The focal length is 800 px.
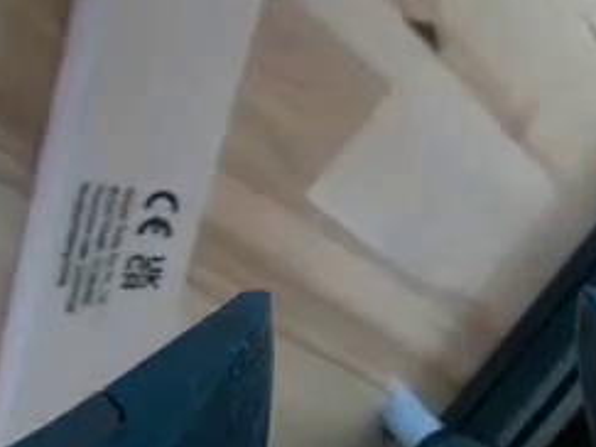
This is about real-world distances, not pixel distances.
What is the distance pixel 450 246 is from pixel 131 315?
0.089m

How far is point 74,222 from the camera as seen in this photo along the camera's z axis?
6.06 inches

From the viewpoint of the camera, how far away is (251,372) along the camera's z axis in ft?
0.294

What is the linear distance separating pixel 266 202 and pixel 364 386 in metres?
0.068

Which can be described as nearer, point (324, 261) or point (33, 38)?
point (33, 38)

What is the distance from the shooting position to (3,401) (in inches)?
6.90

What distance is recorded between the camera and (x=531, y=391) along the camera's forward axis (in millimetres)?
226

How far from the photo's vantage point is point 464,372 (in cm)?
23.8

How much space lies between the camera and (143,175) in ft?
0.509

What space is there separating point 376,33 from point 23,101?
0.076m

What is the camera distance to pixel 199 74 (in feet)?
0.496

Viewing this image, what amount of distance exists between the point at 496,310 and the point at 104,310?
11.9cm

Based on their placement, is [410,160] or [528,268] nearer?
[410,160]

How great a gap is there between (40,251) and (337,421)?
102 mm

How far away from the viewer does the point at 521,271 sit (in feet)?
0.753

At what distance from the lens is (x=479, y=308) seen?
0.749ft

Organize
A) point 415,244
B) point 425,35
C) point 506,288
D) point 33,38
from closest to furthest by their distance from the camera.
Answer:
point 33,38, point 425,35, point 415,244, point 506,288

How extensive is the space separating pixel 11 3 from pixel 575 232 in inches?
6.51

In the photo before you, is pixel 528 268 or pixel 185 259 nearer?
pixel 185 259

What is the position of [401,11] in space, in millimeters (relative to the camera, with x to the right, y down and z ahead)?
(24, -48, 177)

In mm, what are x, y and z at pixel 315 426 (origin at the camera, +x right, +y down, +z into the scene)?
(5, 55, 221)

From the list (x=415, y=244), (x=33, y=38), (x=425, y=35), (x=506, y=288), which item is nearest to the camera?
(x=33, y=38)

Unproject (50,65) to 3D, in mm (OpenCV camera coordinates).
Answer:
(-46, -30, 152)
